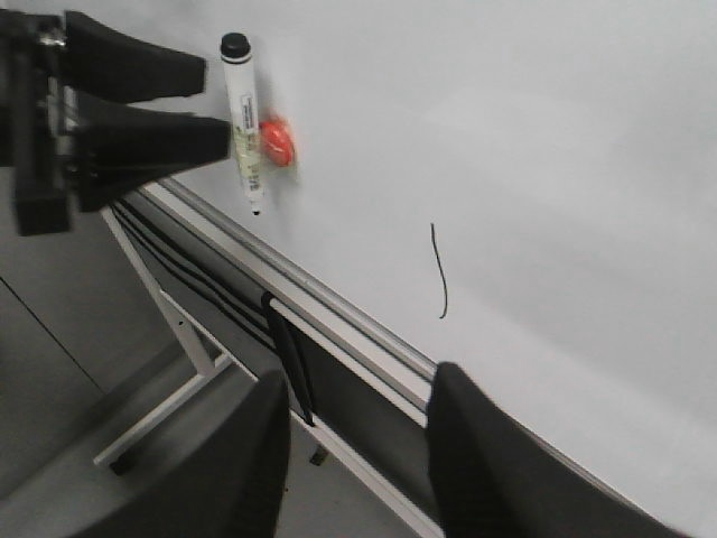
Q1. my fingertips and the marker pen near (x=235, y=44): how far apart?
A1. 21.2 centimetres

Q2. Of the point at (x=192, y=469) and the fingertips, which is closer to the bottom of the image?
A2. the point at (x=192, y=469)

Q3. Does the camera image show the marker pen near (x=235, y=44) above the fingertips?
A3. yes

